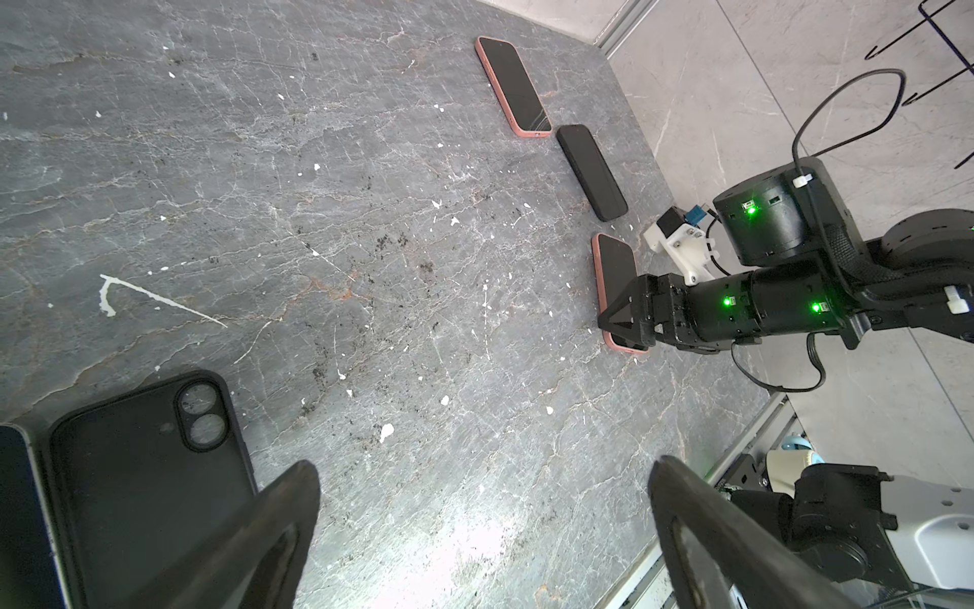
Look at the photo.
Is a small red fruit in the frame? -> no
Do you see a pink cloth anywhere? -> no
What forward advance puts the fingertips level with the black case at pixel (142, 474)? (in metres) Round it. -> 0.06m
